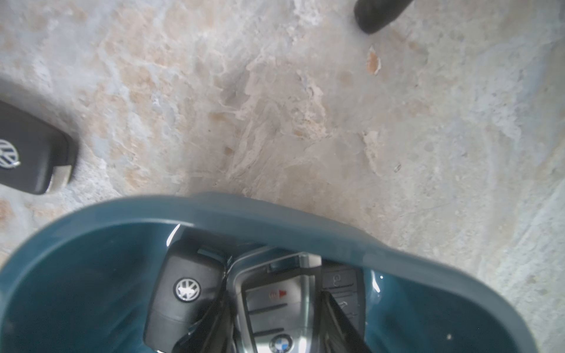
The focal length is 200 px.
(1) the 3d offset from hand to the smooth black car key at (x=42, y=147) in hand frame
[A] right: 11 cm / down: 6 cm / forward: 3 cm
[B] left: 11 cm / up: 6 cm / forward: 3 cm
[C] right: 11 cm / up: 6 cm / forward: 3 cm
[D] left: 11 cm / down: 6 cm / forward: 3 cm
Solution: B
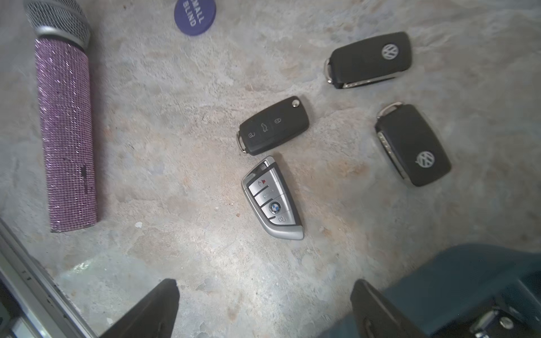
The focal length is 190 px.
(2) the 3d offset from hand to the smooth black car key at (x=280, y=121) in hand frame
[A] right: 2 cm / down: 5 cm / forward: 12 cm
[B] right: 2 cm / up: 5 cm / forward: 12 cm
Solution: B
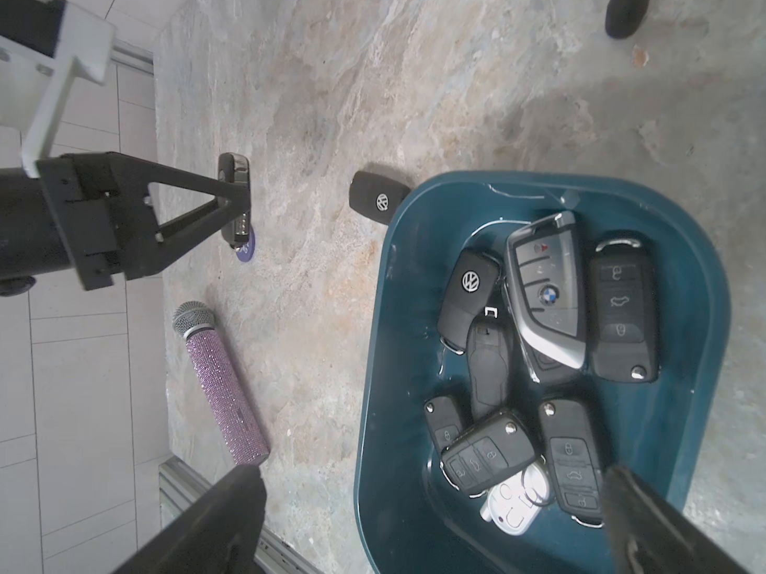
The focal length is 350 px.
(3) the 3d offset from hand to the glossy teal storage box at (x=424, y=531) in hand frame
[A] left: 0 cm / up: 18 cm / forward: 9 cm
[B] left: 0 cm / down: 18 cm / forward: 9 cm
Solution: B
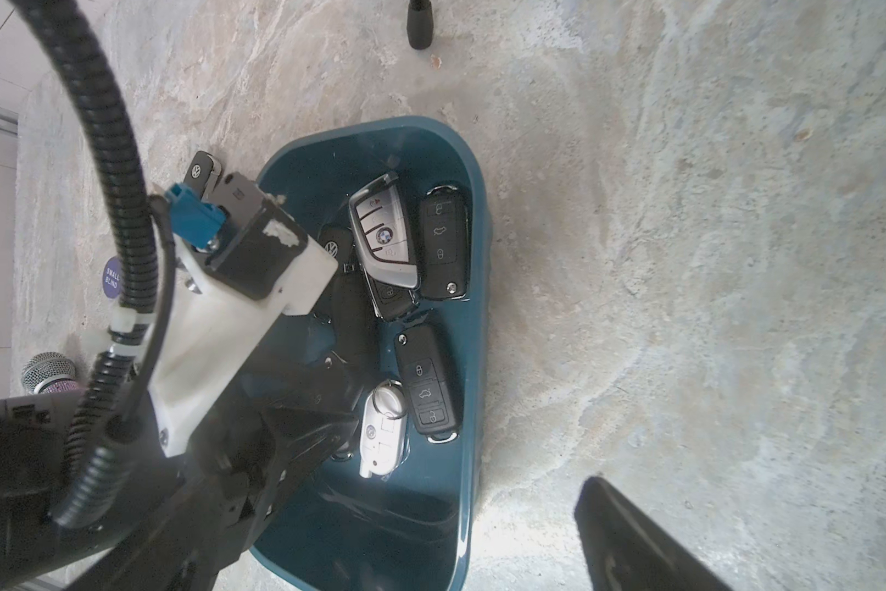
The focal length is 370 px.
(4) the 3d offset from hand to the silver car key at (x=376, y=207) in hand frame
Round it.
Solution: left: 2 cm / up: 2 cm / forward: 18 cm
